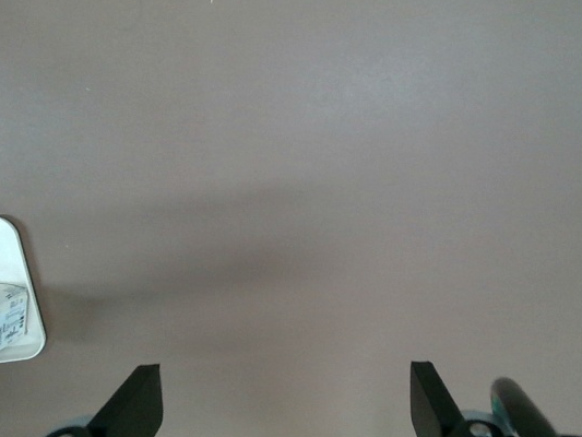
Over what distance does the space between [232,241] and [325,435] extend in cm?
34.5

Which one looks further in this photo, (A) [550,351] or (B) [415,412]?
(A) [550,351]

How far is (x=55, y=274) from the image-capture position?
628mm

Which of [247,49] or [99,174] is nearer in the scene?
[247,49]

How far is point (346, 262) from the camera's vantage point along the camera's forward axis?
603mm

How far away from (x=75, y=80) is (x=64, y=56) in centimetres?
3.2

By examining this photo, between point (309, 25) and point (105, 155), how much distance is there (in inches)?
12.77

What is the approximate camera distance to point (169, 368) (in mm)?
652

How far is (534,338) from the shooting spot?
0.61 metres

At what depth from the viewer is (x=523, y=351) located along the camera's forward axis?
62.0 cm

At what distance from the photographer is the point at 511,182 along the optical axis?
568 mm

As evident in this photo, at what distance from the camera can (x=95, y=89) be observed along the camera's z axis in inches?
22.44

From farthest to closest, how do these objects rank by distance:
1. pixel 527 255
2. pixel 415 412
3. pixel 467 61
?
pixel 527 255 → pixel 467 61 → pixel 415 412

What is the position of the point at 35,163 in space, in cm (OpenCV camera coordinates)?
(-35.0, -7.6, 59.5)

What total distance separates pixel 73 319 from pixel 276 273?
31.2 cm

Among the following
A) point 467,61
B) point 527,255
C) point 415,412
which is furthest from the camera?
point 527,255

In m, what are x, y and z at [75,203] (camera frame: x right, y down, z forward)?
(-0.300, -0.021, 0.604)

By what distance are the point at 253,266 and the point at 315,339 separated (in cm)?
14.4

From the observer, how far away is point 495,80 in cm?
54.1

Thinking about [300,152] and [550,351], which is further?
[550,351]

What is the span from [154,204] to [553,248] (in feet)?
1.87

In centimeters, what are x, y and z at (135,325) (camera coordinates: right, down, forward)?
(-22.9, 15.8, 63.9)

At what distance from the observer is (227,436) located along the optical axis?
67.3cm
